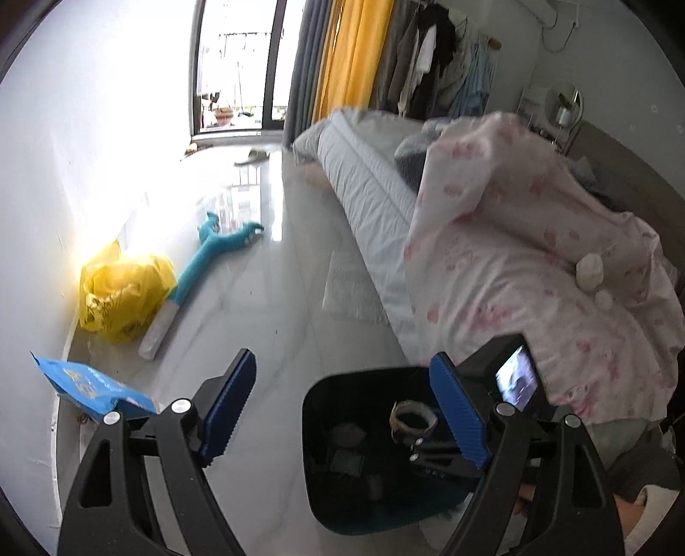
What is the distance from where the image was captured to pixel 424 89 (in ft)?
4.713

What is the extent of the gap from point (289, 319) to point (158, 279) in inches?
15.66

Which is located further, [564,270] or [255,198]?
[255,198]

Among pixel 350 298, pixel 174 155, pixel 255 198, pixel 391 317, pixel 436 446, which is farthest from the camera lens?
pixel 174 155

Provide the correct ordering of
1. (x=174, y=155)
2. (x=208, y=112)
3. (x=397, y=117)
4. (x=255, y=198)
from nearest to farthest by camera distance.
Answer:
(x=397, y=117) < (x=255, y=198) < (x=174, y=155) < (x=208, y=112)

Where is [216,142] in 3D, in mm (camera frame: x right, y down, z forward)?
(-970, -1044, 1689)

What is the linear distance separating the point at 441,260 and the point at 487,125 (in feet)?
0.797

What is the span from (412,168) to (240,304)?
1.925 feet

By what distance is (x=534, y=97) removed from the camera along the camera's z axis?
161.9 centimetres

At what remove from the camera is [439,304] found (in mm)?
391

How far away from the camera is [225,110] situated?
220.5cm

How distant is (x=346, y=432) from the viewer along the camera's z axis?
19.30 inches

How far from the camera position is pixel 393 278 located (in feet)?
1.716

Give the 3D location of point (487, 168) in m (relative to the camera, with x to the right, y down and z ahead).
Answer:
(0.209, -0.158, 0.319)

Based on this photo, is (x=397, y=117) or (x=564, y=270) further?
(x=397, y=117)

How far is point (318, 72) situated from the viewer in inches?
53.15

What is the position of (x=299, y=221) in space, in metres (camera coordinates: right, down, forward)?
(-0.176, -0.231, 1.071)

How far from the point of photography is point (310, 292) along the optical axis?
81.0 cm

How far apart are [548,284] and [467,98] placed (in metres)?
1.990

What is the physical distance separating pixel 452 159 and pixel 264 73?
1961 millimetres

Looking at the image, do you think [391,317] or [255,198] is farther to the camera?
[255,198]

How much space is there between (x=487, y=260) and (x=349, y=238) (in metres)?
0.737

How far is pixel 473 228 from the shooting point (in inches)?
15.06
